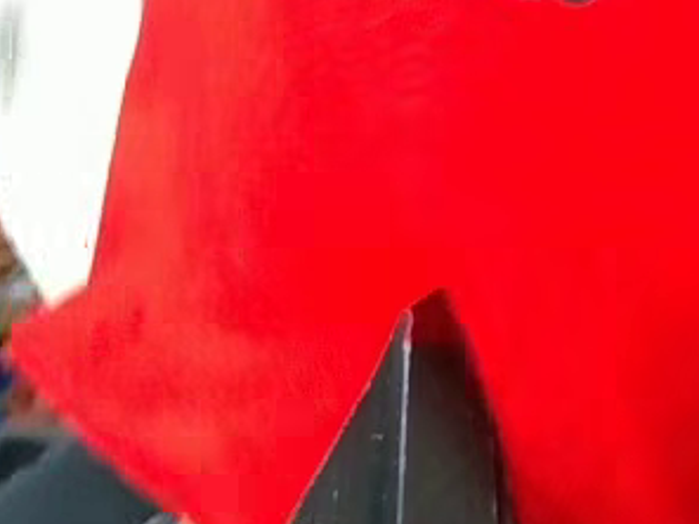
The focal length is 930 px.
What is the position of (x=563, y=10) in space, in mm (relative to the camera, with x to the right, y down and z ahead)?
(21, -25, 89)

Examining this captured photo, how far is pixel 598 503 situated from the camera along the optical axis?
2.54 inches

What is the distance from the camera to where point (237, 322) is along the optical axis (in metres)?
0.130

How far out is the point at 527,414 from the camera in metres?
0.069

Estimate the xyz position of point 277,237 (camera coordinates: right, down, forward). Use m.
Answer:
(-0.009, -0.003, 0.124)

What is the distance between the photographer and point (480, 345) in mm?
78

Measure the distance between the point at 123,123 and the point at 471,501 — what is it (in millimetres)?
131

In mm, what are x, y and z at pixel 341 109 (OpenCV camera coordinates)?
(-1, -19, 114)

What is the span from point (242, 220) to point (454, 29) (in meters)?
0.045

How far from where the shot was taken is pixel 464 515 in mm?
62

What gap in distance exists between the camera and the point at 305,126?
0.120 m

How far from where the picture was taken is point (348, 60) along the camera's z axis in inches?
4.50

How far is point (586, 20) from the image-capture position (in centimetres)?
8.6

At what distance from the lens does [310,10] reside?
123 mm
